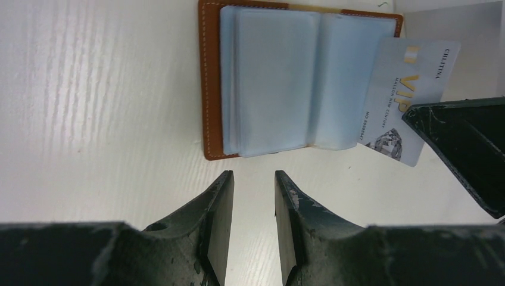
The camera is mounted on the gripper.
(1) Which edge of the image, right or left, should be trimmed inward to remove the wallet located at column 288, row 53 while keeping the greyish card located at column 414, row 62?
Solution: Left.
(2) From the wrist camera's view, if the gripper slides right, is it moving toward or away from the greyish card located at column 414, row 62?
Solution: Toward.
